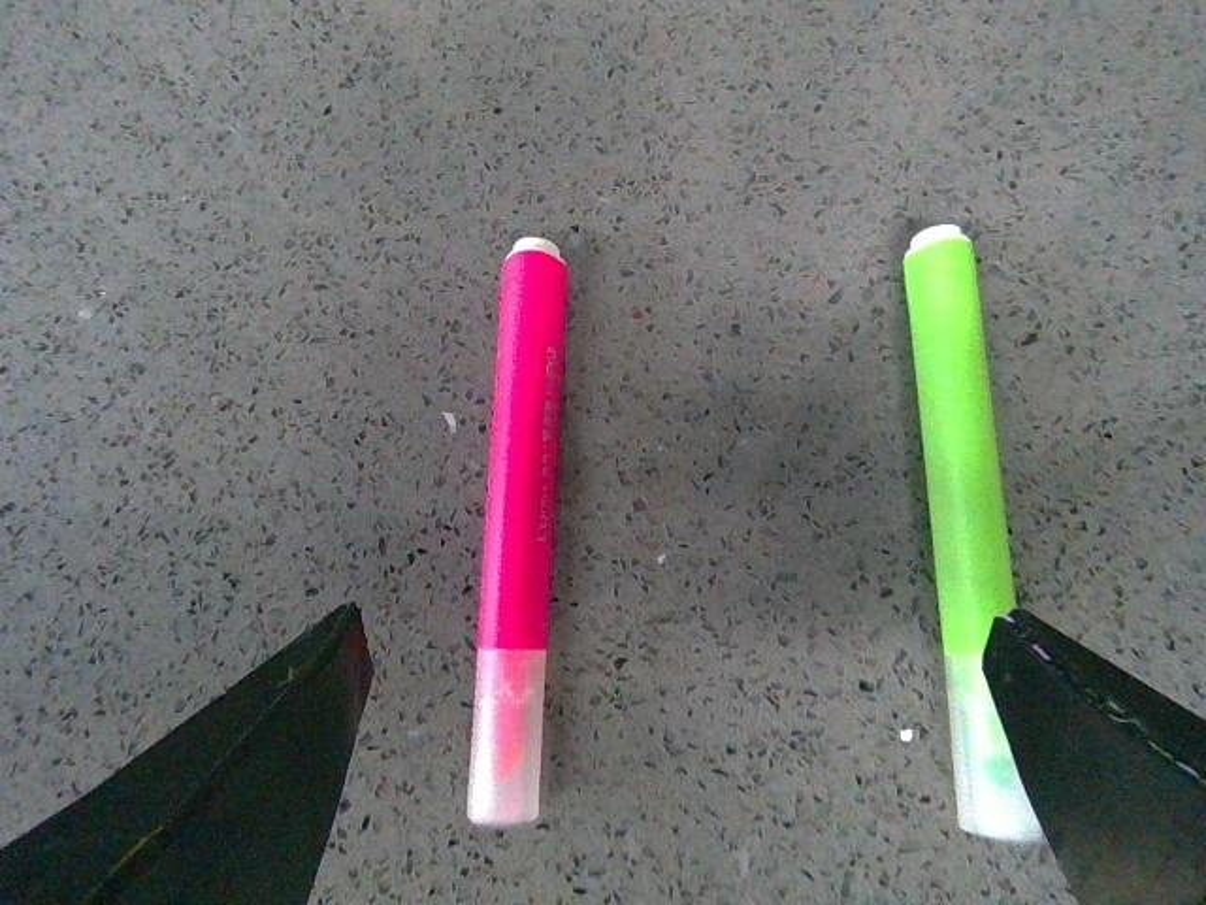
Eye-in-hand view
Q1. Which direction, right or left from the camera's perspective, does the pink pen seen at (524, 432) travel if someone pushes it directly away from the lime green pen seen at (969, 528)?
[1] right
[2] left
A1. 2

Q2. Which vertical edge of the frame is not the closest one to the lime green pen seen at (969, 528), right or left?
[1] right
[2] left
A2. 2

